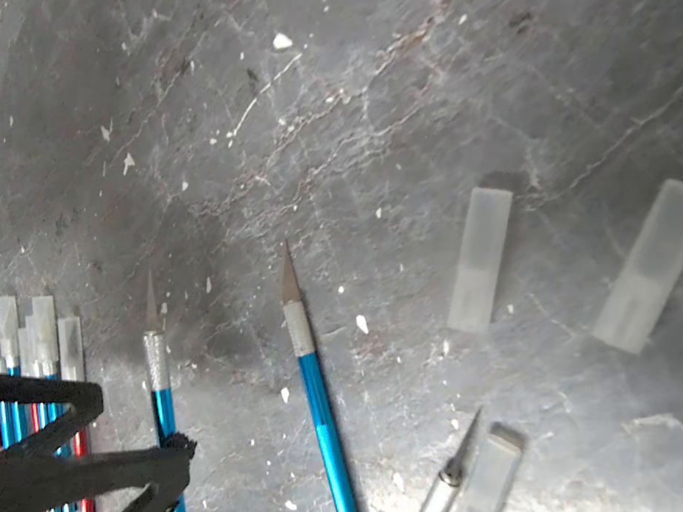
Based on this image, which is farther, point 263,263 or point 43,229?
point 43,229

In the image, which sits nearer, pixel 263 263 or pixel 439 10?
pixel 439 10

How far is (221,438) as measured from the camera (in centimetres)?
23.4

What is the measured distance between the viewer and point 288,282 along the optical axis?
201mm

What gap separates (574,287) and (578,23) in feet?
0.22

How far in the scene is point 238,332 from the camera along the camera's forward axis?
0.22 metres

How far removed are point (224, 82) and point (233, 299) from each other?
3.42 inches

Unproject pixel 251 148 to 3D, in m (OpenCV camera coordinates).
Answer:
(-0.038, -0.040, 0.213)

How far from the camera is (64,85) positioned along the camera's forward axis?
29.3 cm

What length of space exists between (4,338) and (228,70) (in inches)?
10.47

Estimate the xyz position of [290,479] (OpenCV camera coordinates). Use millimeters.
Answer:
(-23, 93, 210)

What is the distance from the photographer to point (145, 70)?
0.818 ft

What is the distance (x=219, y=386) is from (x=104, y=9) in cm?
18.8

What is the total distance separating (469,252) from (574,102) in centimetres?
4.7

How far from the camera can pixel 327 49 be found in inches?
7.43

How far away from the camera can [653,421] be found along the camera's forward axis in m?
0.13

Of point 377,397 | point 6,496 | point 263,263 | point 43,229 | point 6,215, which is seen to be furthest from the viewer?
point 6,215

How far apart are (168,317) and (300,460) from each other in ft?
0.33

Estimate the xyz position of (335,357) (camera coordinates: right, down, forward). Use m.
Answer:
(-0.003, 0.038, 0.193)

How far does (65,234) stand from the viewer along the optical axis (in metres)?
0.30

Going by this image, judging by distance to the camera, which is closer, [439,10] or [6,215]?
[439,10]

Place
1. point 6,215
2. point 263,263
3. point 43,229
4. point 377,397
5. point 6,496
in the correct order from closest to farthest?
point 6,496 < point 377,397 < point 263,263 < point 43,229 < point 6,215

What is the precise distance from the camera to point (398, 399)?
178mm
